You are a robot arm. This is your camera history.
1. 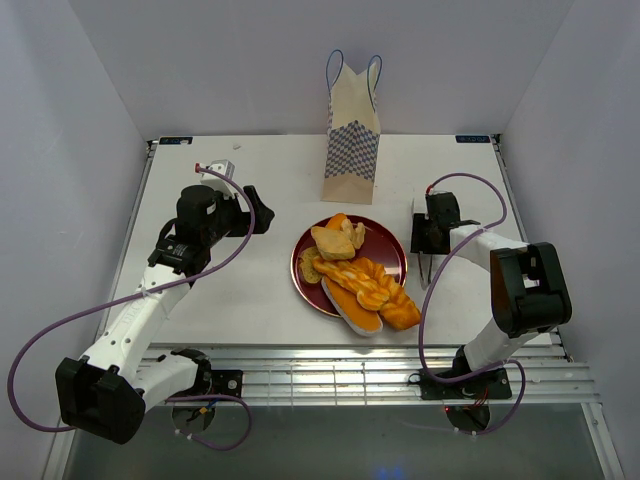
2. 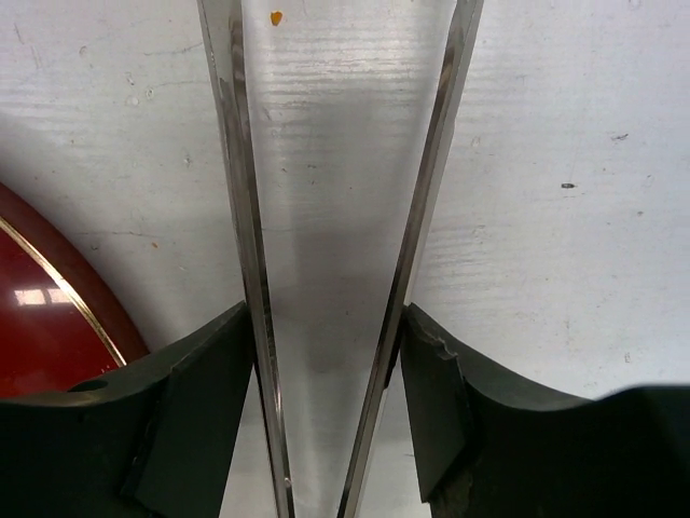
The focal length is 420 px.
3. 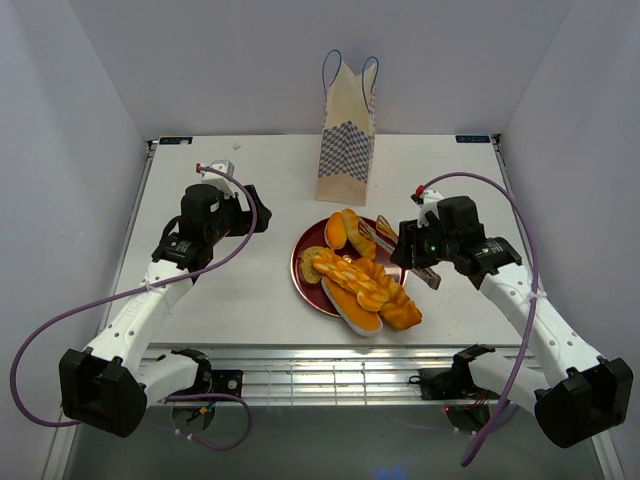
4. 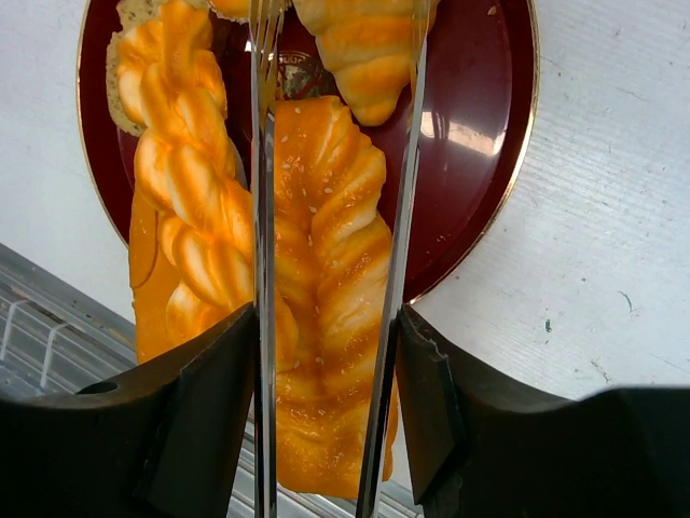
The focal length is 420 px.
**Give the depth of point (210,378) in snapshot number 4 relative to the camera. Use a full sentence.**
The range from the camera to point (210,378) in snapshot number 4 is 9.3 cm.

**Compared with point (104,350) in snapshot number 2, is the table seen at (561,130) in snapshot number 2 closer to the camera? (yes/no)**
yes

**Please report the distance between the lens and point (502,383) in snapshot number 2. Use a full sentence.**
The estimated depth of point (502,383) in snapshot number 2 from the camera is 7.9 cm.

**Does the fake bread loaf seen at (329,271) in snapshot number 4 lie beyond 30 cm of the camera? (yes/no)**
no

